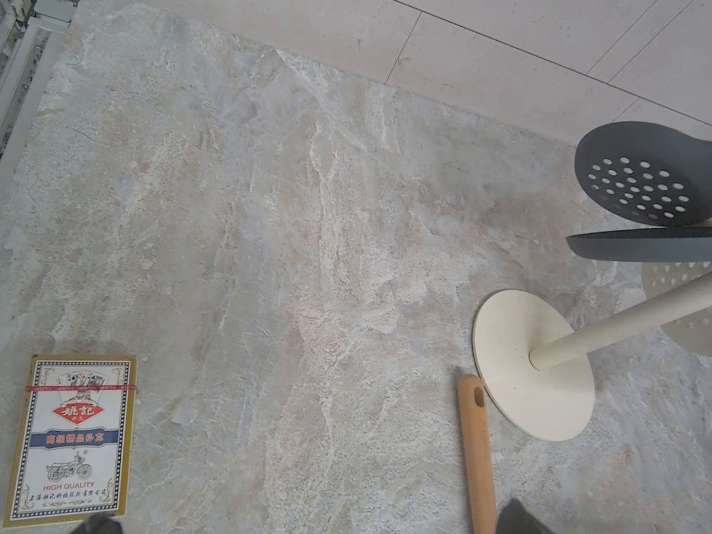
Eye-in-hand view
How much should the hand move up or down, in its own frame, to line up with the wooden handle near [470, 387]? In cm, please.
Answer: 12.3 cm down
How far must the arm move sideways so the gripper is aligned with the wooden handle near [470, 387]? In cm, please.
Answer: 13.0 cm right
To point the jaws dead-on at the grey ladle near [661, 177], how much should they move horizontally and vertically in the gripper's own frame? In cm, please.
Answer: 24.0 cm right and 3.3 cm up
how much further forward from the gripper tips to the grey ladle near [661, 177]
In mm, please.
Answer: Approx. 218 mm
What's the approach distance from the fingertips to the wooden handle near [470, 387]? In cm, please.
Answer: Approx. 20.2 cm
